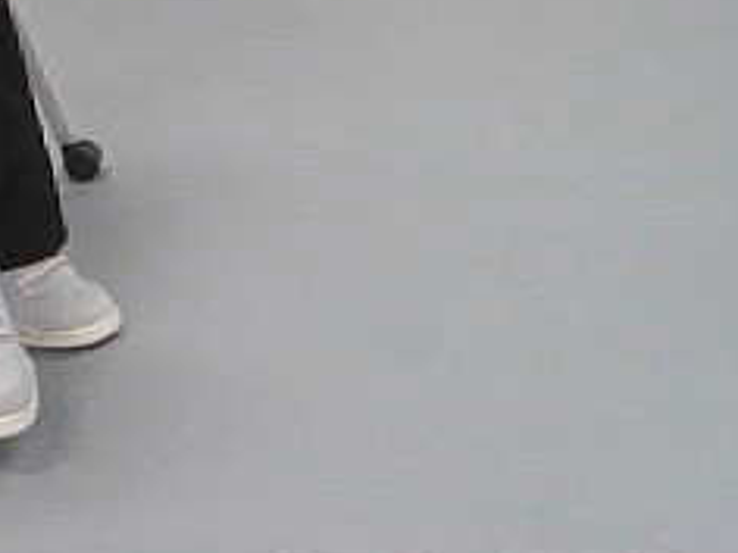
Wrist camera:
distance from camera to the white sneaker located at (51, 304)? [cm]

Depth: 175.8 cm.

